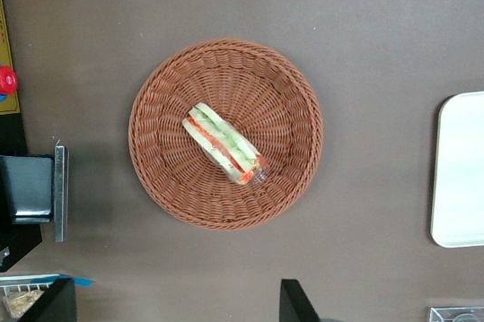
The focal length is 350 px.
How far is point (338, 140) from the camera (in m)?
0.574
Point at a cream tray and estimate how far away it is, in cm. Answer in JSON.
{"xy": [464, 169], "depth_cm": 57.3}
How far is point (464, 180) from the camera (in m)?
0.578
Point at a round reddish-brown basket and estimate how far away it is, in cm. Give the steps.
Pixel: (177, 187)
Edge pixels: (128, 134), (322, 134)
Apparent size = 322 - 128 = 194 px
True size ≈ 29.2 cm
Distance from the camera = focal length × true size / apparent size = 350 × 29.2 / 194 = 52.7 cm
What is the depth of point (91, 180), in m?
0.615
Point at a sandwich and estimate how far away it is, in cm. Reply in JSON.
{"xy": [224, 143], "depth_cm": 48.9}
